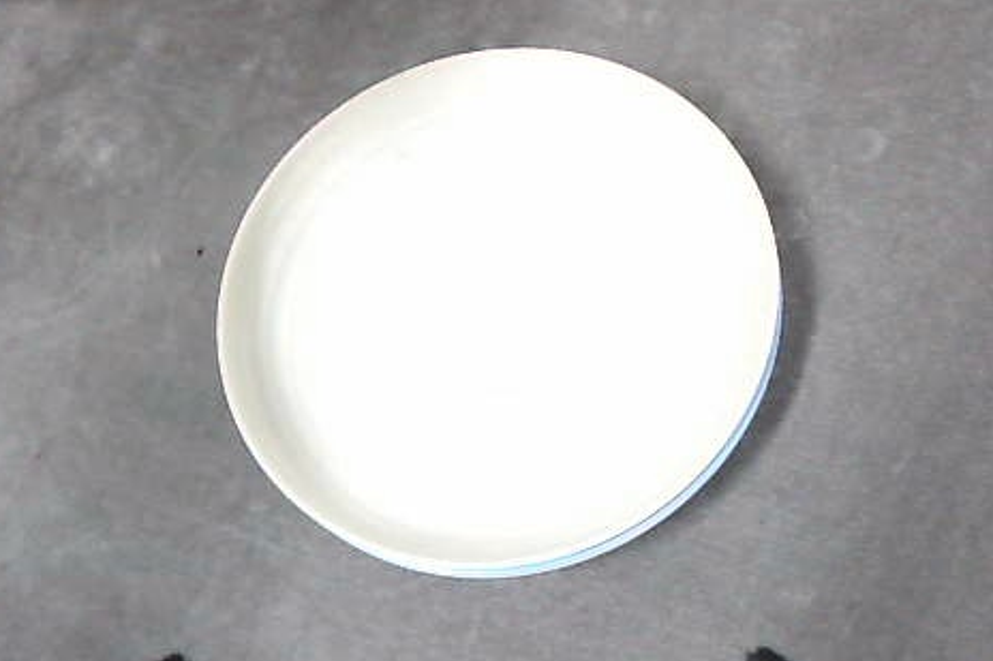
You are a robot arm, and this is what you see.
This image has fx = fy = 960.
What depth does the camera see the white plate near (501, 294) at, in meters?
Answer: I'd say 0.376 meters.
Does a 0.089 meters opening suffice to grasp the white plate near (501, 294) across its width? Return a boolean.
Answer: false
